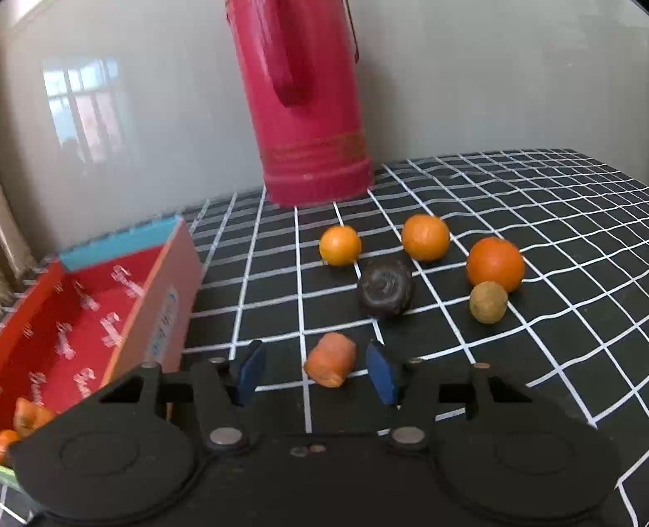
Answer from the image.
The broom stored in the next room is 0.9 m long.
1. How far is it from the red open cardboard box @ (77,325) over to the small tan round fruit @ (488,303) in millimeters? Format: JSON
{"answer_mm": 355}
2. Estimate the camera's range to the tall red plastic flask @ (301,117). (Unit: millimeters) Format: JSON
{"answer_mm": 320}
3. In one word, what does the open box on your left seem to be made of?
Cardboard
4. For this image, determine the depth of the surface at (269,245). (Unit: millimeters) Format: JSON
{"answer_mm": 308}
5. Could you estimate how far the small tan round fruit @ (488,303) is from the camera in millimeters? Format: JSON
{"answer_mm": 164}
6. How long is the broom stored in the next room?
The broom is 0.9 m long.
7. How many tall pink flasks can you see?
Just one
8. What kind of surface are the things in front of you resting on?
A black surface with a white grid
